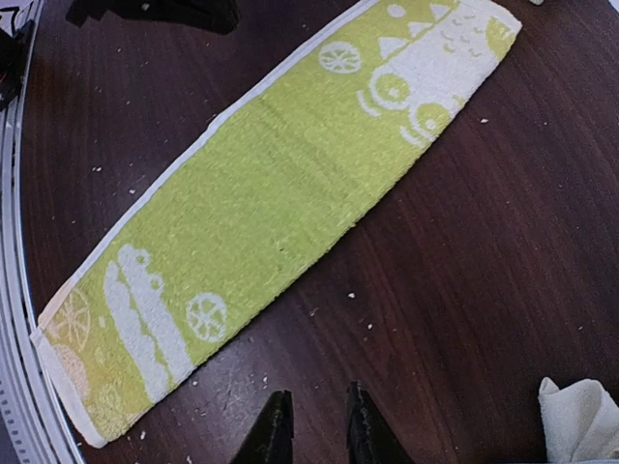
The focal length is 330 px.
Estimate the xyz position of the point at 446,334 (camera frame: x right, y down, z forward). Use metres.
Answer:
(0.079, 0.063, 0.179)

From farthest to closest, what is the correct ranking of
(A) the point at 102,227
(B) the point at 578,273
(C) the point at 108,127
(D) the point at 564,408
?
(C) the point at 108,127 → (A) the point at 102,227 → (B) the point at 578,273 → (D) the point at 564,408

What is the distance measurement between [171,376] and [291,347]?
8.7cm

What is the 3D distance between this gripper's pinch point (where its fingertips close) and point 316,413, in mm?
105

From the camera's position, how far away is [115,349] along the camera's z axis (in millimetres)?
202

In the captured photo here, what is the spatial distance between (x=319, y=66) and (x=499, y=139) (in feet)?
0.46

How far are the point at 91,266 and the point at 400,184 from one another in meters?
0.24

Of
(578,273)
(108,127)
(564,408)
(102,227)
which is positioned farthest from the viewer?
(108,127)

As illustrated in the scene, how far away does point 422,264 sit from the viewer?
0.620ft

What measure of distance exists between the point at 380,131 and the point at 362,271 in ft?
0.30

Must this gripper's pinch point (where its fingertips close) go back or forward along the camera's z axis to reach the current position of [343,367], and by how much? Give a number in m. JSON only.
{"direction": "forward", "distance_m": 0.091}

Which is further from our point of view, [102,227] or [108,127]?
[108,127]

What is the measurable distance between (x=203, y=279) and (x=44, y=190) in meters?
0.21

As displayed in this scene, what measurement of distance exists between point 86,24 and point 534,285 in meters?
0.55

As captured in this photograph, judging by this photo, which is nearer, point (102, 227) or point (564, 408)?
point (564, 408)

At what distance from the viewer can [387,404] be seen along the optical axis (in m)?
0.17

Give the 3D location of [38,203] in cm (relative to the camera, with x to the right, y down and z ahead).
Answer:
(-27.6, -2.7, 24.6)

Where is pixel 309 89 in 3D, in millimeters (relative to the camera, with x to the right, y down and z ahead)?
(-3, -100, 220)

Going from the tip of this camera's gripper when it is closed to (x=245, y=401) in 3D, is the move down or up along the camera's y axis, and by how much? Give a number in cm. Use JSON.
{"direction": "down", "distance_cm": 5.5}

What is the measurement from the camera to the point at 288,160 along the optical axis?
20.8 centimetres

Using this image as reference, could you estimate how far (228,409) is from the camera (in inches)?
7.35

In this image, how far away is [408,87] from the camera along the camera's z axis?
0.21m

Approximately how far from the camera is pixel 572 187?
0.18 metres

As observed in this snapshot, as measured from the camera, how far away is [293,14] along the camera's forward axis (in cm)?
24.3

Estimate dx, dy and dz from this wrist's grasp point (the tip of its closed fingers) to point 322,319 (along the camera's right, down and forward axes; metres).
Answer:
(0.003, -0.001, 0.099)

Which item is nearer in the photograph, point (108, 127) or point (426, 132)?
point (426, 132)

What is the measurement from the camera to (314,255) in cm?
19.4
